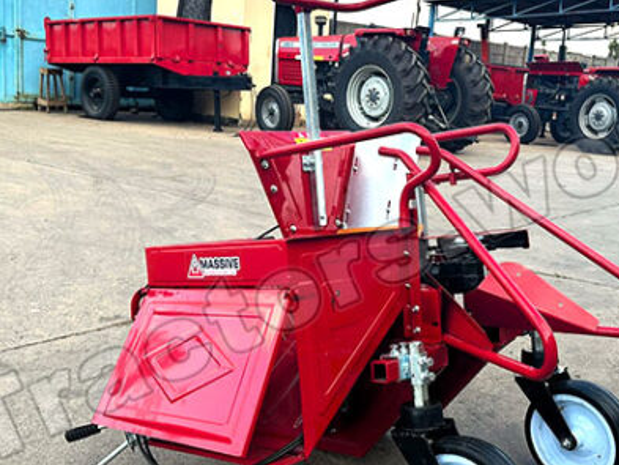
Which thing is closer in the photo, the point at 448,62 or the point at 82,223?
the point at 82,223

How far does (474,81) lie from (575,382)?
8.47 m

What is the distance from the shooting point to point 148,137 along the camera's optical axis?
32.8 feet

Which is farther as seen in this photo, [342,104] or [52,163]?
[342,104]

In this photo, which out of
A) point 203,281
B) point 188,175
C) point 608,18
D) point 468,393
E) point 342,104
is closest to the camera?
point 203,281

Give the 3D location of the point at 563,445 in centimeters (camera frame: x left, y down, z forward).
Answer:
(-77, 65, 198)

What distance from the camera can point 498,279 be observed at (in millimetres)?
1643

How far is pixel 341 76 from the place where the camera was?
9.63 meters

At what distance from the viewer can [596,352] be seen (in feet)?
9.93

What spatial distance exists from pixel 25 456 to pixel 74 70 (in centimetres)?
1191

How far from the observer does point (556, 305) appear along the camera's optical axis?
1.97 m

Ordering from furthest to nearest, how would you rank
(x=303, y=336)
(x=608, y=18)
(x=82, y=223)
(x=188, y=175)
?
(x=608, y=18)
(x=188, y=175)
(x=82, y=223)
(x=303, y=336)

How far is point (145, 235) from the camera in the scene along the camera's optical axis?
15.3 feet

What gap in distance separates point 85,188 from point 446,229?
3115 mm

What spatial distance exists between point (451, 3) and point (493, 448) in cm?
1840

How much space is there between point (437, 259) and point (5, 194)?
15.0 feet

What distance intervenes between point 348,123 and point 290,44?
268cm

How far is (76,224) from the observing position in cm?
486

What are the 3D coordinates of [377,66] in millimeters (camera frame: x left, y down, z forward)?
(-928, -2251, 9179)

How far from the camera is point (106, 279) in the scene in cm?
378

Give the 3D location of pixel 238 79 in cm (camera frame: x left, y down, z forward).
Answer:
(117, -257, 1155)

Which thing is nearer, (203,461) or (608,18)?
(203,461)

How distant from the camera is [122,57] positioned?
11399 millimetres
